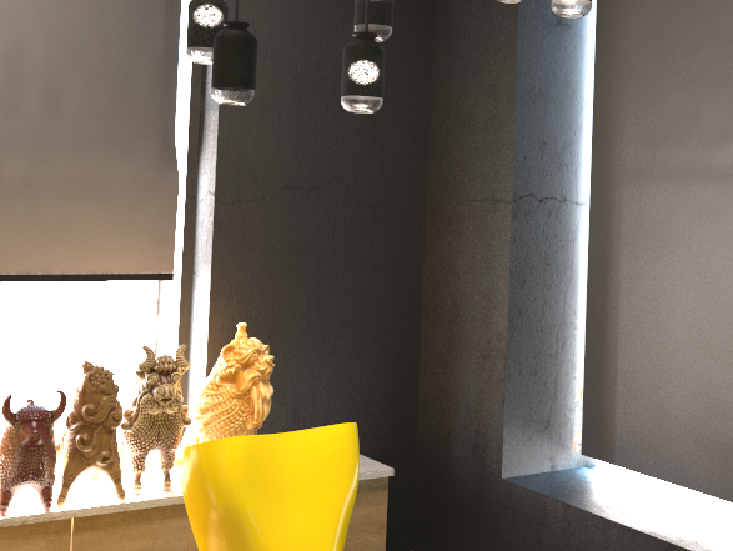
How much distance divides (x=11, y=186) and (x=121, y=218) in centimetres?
48

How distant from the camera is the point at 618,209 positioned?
487 centimetres

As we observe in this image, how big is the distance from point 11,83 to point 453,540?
2.81 meters

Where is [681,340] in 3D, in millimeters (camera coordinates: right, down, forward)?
(1307, 272, 4567)

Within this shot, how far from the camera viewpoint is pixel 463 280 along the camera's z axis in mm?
5164

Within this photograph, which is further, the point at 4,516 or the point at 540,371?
the point at 540,371

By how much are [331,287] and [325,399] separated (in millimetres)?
512

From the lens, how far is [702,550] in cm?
399

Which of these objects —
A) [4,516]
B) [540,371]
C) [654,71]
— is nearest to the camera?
[4,516]

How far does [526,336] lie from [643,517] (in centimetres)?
95

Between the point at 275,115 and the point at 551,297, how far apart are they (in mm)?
1495

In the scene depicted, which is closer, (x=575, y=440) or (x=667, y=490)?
(x=667, y=490)

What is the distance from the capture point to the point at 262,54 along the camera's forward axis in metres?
4.92

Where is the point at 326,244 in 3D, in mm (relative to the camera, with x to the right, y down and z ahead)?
(-184, -147, 5167)

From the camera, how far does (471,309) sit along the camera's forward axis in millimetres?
5116

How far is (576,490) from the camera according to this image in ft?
15.6

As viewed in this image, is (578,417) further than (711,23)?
Yes

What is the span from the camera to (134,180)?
4.90 metres

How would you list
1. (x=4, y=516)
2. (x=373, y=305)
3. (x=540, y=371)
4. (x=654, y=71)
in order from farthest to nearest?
1. (x=373, y=305)
2. (x=540, y=371)
3. (x=654, y=71)
4. (x=4, y=516)

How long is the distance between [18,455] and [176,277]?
123cm

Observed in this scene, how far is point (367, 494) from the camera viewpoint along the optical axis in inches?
194

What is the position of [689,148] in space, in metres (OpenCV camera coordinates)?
(1.35, -0.52, 4.49)

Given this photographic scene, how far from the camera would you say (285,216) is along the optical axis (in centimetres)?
505
